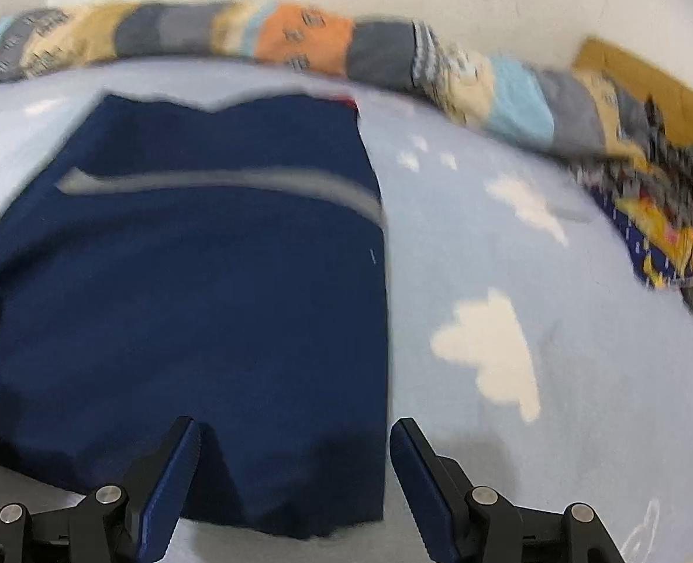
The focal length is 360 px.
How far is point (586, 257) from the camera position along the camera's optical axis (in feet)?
1.272

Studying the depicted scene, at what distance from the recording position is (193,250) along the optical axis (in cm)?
17.2

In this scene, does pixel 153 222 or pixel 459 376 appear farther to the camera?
pixel 459 376

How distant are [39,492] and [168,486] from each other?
0.393ft

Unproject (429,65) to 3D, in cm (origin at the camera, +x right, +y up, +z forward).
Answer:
(15.9, 38.6, 54.8)

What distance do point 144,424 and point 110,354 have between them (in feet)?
0.121

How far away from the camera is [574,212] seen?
480 mm

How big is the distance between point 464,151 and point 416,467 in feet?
1.634

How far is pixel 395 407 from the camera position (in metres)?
0.186

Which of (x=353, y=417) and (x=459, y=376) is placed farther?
(x=459, y=376)

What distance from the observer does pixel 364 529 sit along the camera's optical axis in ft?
0.466

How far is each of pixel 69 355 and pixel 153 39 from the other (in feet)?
2.332

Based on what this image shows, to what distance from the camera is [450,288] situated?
0.262m

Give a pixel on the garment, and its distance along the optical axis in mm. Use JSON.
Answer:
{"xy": [213, 288], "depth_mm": 162}

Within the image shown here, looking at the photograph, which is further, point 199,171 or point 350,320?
point 199,171

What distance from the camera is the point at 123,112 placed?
0.767 feet

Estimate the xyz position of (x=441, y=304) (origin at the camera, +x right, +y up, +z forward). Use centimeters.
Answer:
(6.7, -1.5, 24.8)

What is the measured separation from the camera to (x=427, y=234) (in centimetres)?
30.5
